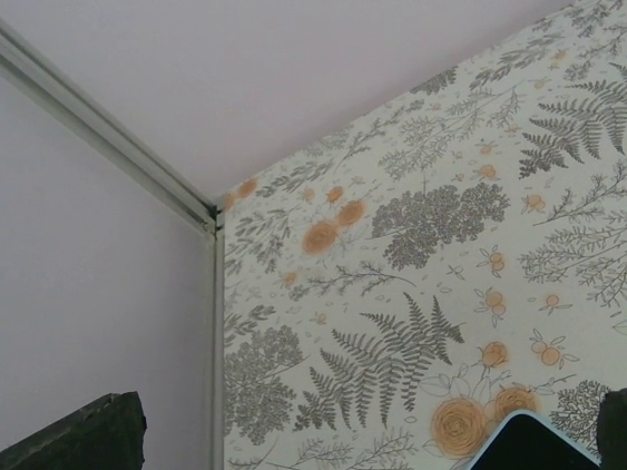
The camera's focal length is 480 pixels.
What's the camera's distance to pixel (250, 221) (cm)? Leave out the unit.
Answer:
58
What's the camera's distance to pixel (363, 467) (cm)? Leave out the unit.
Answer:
34
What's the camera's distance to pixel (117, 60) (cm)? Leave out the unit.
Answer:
52
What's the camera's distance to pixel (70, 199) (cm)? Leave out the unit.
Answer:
48
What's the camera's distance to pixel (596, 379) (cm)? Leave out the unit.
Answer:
29
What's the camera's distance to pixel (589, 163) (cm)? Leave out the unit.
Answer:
38
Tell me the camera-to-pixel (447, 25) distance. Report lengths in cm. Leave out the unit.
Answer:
51
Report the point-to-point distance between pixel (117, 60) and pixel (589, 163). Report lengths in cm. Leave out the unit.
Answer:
46
